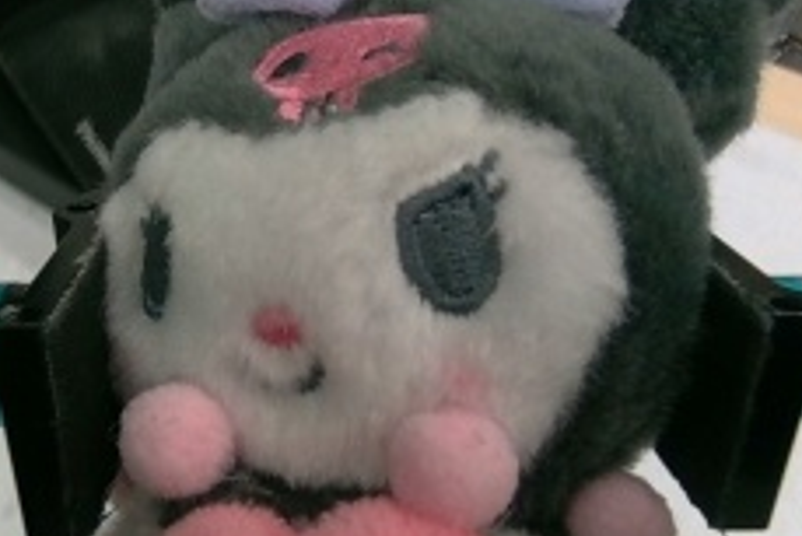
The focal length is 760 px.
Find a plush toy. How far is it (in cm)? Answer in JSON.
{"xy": [401, 250], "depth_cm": 7.1}
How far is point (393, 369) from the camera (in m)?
0.07
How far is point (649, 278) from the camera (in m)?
0.07
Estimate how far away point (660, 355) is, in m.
0.08
